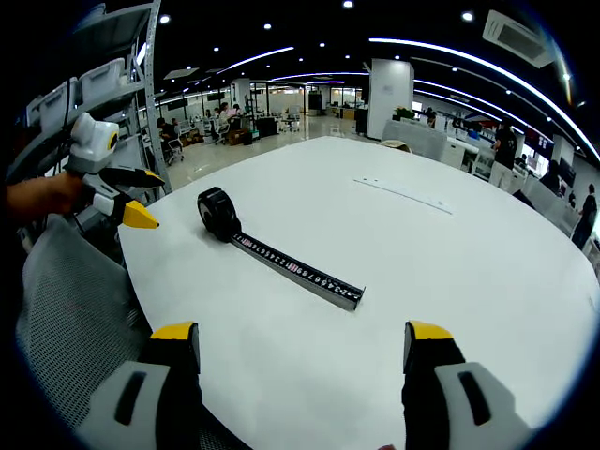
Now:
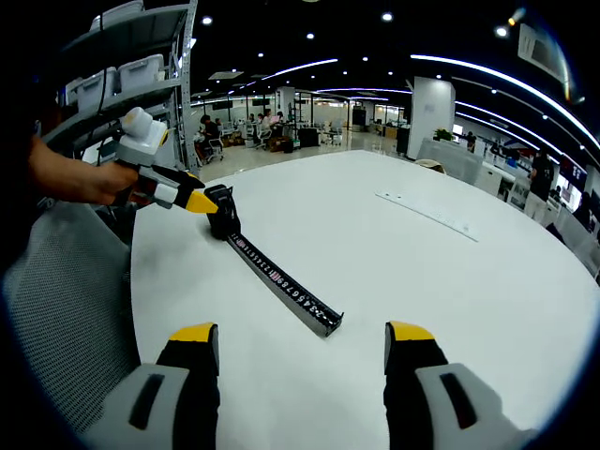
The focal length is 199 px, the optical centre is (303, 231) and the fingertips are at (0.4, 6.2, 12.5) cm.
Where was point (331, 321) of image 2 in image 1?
[356, 296]
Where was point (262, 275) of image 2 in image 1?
[280, 268]
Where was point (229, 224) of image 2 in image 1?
[230, 225]
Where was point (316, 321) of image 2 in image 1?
[343, 298]
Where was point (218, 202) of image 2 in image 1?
[218, 205]
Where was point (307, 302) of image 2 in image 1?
[331, 284]
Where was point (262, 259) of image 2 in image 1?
[274, 254]
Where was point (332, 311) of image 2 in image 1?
[354, 288]
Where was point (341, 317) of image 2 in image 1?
[363, 291]
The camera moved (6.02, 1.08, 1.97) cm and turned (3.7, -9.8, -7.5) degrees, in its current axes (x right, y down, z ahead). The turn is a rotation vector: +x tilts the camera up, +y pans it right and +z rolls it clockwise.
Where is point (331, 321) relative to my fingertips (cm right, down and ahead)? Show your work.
In image 1: (356, 296)
Lens distortion: small
Corrected for the turn = (356, 296) rotated by (-3.7, 9.8, 7.5) degrees = (386, 324)
Parallax in x = 386 - 331 = 55 px
Pixels from centre = 386 - 303 = 83 px
Depth = (focal length · move right - pixels from centre · move ahead) / parallax = (199 · 6.02 - 83 · 1.97) / 55 = (1197.98 - 163.51) / 55 = 1034.47 / 55 = 18.8 cm
Right of the camera ≈ 2.9 cm
Down from the camera ≈ 9.2 cm
From the fingertips = (right, down, depth) - fingertips = (2.9, 9.2, 18.8) - (0.4, 6.2, 12.5) = (2.5, 3.0, 6.3) cm
Between the fingers? no
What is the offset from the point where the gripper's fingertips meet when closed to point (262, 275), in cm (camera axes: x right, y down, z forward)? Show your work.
In image 1: (280, 268)
Lens distortion: small
Corrected for the turn = (280, 268) rotated by (-3.7, 9.8, 7.5) degrees = (308, 280)
Parallax in x = 308 - 262 = 46 px
Pixels from centre = 308 - 303 = 5 px
Depth = (focal length · move right - pixels from centre · move ahead) / parallax = (199 · 6.02 - 5 · 1.97) / 46 = (1197.98 - 9.85) / 46 = 1188.13 / 46 = 25.8 cm
Right of the camera ≈ -5.5 cm
Down from the camera ≈ 5.8 cm
From the fingertips = (right, down, depth) - fingertips = (-5.5, 5.8, 25.8) - (0.4, 6.2, 12.5) = (-5.9, -0.4, 13.3) cm
Between the fingers? no
